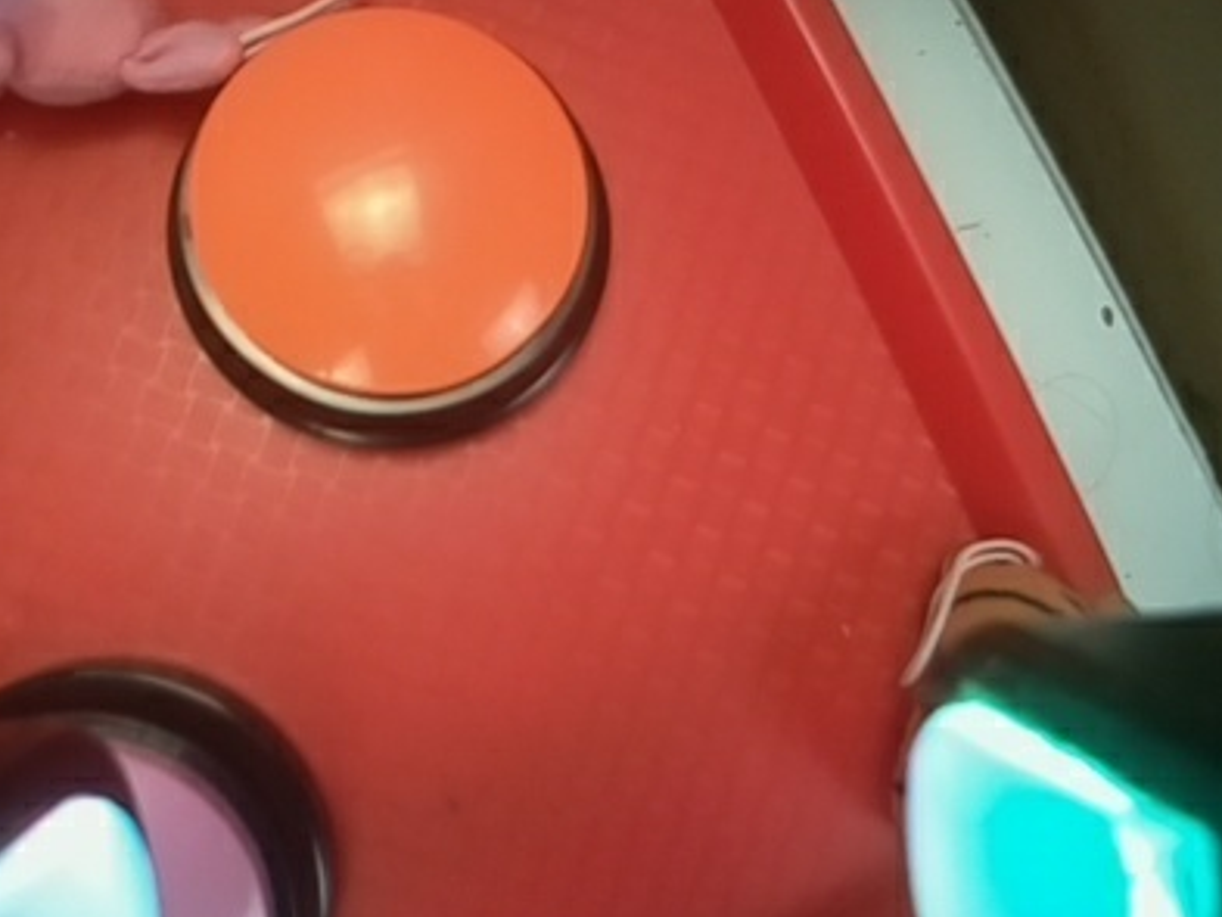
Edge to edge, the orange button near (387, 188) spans 73 mm.
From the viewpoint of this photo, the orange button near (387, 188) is 177 mm away.
